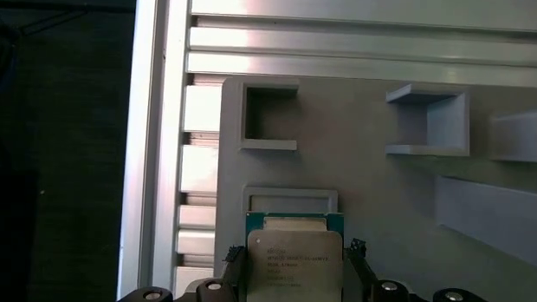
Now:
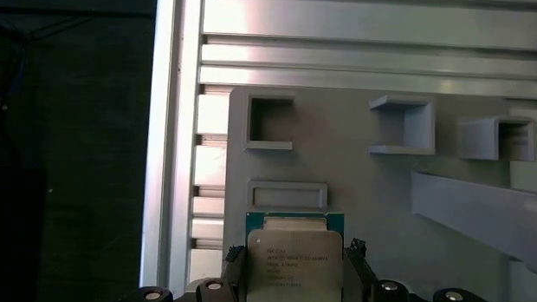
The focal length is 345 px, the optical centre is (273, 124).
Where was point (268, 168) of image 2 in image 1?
[267, 172]
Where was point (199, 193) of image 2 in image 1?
[187, 201]
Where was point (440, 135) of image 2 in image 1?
[468, 133]
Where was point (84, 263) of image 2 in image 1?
[77, 267]
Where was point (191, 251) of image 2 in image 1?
[177, 268]
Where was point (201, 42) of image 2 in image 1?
[189, 25]
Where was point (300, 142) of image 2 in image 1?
[305, 141]
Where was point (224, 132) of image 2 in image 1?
[216, 129]
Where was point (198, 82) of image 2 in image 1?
[186, 70]
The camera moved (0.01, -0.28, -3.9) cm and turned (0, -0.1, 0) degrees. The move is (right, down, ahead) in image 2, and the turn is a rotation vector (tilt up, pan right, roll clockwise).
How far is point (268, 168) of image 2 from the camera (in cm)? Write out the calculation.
In image 1: (267, 172)
Lens distortion: small
Without the rotation = (267, 172) rotated by (0, 0.1, 0) degrees = (268, 172)
Parallax in y = 172 − 168 = 4 px, too small to triangulate
Depth by eye ≈ 26.1 cm
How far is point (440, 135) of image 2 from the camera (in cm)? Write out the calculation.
In image 1: (468, 133)
Lens distortion: small
Without the rotation = (468, 133) rotated by (0, 0.1, 0) degrees = (469, 133)
Parallax in x = 469 − 440 = 29 px
Pixels from centre = 469 − 273 = 196 px
Depth = (focal length × move right − pixels from centre × move ahead) / parallax = (345 × 0.01 − 196 × (-3.9)) / 29 = (3.45 − (-764.4)) / 29 = 767.85 / 29 = 26.5 cm
